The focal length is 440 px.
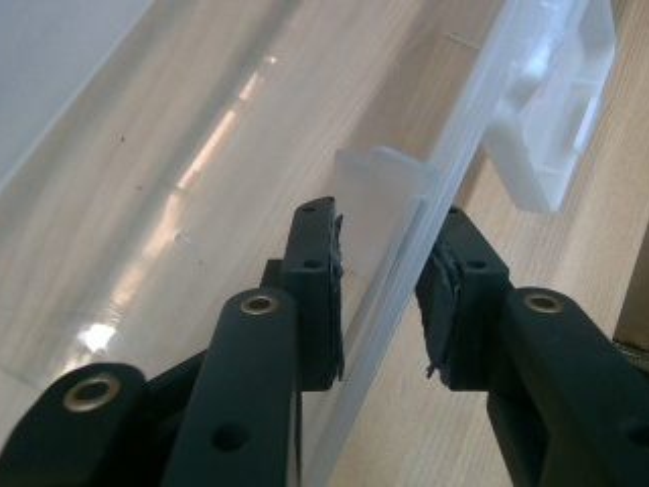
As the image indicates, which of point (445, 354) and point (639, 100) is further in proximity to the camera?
point (639, 100)

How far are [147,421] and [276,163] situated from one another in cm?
13.6

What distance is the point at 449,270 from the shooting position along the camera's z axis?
0.279 feet

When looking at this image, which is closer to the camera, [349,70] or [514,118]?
[514,118]

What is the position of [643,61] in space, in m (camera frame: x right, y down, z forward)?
(0.153, -0.087, 0.202)

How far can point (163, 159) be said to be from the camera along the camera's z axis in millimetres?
186

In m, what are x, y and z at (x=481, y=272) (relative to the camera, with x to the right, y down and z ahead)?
(0.029, 0.005, 0.079)

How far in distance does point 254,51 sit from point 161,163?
0.066 m

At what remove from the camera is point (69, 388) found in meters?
0.062

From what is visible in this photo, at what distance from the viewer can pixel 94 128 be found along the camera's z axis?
0.621 ft

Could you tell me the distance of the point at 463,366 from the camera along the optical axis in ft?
0.278

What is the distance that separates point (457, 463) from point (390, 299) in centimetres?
10.9

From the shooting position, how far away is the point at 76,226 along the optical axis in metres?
0.179

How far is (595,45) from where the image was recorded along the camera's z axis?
13.9cm

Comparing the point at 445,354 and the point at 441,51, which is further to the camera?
the point at 441,51

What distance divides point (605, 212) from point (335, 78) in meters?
0.132

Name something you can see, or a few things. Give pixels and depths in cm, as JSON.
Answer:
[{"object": "latch", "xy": [548, 110], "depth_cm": 13.2}]

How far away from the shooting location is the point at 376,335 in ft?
0.270
